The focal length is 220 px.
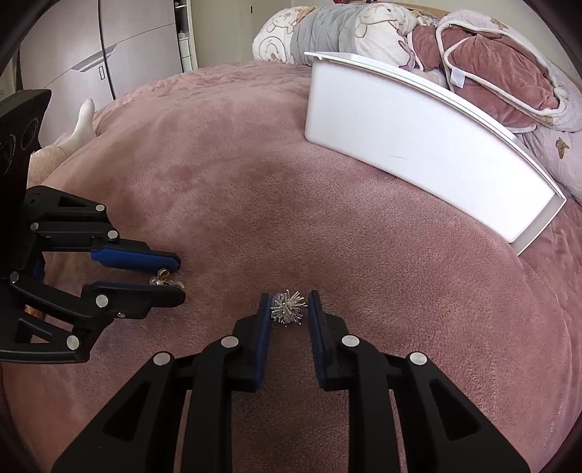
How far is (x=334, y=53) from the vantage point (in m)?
0.184

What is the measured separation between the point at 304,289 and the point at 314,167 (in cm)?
11.9

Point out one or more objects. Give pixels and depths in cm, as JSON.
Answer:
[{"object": "silver spiky earring", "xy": [287, 309], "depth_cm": 11.8}]

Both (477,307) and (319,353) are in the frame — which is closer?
(319,353)

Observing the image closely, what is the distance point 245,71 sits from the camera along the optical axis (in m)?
0.726

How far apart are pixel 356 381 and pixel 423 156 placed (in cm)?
19.3

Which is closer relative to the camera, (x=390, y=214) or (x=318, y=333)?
(x=318, y=333)

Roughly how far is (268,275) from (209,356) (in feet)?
0.238

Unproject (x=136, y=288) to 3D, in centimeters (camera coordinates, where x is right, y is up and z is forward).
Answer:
(-8.2, -2.5, 9.6)

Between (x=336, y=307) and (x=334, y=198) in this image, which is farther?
(x=334, y=198)

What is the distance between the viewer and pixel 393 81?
0.130 meters

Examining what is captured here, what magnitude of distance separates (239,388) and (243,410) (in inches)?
1.41

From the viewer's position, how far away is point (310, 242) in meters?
0.152

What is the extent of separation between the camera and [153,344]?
0.103 m

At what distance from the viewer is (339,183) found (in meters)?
0.189

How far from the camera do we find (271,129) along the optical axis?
22.9 centimetres

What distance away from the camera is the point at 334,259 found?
14.3 cm

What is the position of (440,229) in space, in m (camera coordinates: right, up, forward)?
(0.126, 0.011, 0.159)
